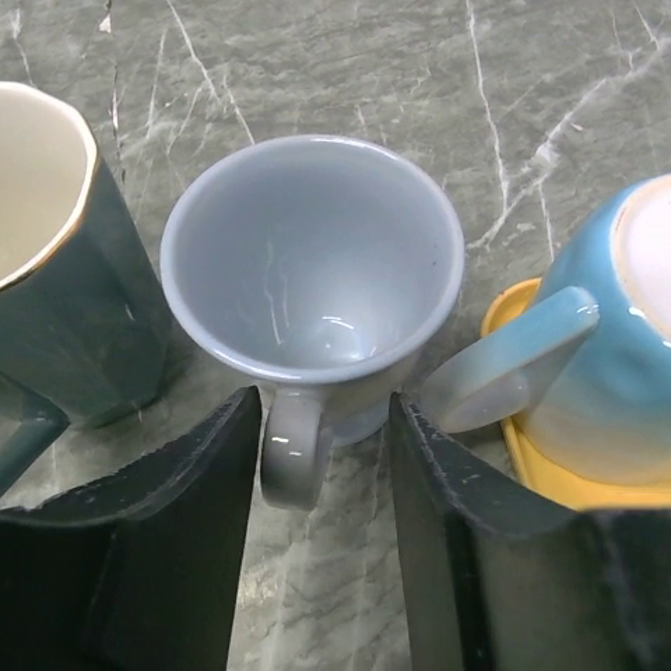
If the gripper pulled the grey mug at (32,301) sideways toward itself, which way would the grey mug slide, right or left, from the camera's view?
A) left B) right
B)
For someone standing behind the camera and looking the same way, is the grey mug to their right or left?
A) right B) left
B)
